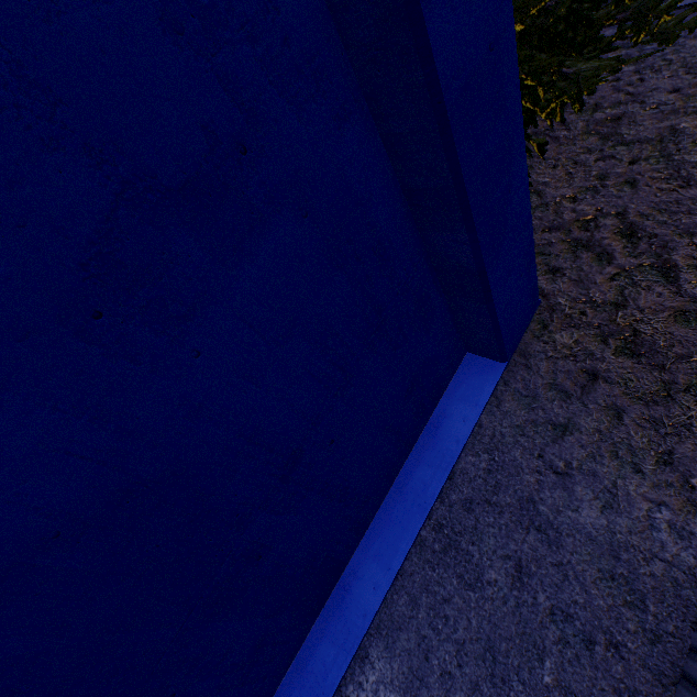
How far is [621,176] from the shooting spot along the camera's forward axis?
192 inches

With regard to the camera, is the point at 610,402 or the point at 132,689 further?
the point at 610,402

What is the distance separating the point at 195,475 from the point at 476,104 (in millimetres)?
2874

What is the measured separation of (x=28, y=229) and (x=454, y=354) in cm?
389

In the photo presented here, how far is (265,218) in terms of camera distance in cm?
195

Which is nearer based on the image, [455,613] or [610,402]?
[455,613]

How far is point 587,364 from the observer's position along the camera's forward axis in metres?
3.84

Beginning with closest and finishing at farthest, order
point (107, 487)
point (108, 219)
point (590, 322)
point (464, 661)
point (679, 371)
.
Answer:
point (108, 219), point (107, 487), point (464, 661), point (679, 371), point (590, 322)

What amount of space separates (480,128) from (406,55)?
2.48 ft

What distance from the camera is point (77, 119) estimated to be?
1294mm

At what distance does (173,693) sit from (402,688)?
6.37 ft

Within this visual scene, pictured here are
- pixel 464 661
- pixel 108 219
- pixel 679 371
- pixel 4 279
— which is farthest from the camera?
pixel 679 371

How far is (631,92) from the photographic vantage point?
5603 mm

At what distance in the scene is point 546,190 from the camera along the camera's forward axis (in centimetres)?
536

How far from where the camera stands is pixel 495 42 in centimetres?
217

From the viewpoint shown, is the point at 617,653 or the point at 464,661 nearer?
the point at 617,653

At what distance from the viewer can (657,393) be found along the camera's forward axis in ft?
11.2

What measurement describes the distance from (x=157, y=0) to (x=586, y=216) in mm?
5293

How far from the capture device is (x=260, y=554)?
2747mm

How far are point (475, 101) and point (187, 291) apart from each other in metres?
2.08

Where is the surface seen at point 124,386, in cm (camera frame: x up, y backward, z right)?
(-18, -168, -107)

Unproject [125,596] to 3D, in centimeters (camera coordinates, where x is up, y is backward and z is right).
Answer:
(-142, -201, -128)

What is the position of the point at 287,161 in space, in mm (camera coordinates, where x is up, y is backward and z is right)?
(1038, -1947, -339)
